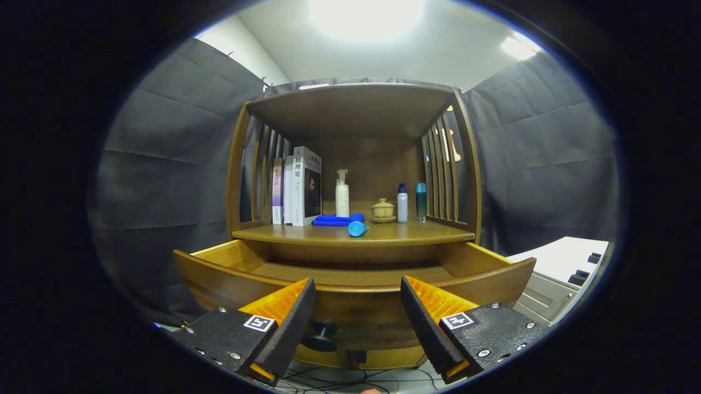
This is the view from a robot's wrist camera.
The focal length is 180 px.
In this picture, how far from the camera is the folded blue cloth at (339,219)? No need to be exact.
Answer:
About 51 cm.
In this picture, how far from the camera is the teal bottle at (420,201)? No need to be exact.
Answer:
About 56 cm.
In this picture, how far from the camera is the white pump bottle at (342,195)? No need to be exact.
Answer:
About 57 cm.
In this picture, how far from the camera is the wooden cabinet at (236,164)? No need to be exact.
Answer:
About 35 cm.
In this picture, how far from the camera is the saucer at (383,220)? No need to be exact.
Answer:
About 53 cm.
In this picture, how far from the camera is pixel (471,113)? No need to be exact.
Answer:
About 115 cm.
